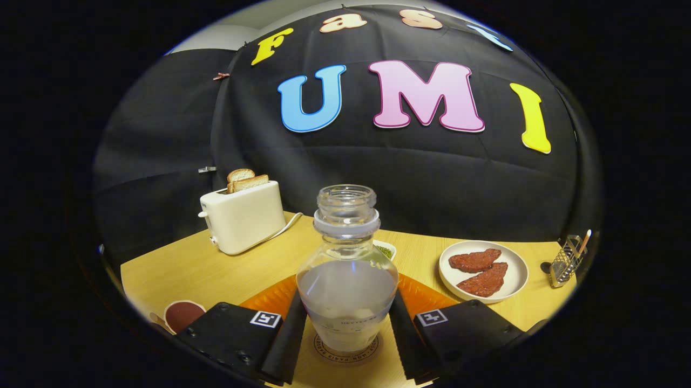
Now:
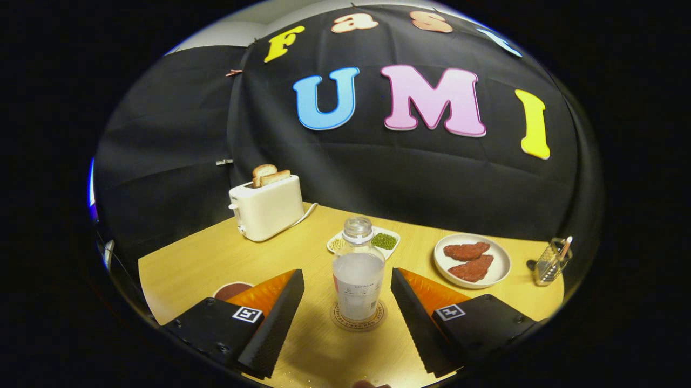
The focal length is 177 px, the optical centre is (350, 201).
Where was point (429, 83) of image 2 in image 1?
[421, 77]
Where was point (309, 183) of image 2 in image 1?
[293, 190]
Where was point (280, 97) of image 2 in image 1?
[265, 99]
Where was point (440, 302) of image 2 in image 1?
on the gripper
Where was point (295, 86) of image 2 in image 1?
[279, 87]
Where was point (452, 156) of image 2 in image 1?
[450, 154]
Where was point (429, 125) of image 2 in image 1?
[423, 121]
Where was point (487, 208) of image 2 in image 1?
[490, 210]
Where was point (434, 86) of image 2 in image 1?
[426, 80]
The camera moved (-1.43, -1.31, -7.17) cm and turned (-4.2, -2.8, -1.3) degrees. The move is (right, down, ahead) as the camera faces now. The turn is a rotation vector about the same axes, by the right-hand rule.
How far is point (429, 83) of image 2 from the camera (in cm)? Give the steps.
In image 1: (421, 77)
Lens distortion: too large to triangulate
Depth by eye ≈ 41.3 cm
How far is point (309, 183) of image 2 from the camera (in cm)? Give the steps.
In image 1: (293, 190)
Lens distortion: small
Without the rotation = (293, 190) rotated by (4.2, 2.8, 1.3) degrees = (302, 176)
Parallax in x = 302 - 309 = -7 px, too small to triangulate
Depth by eye ≈ 76.1 cm
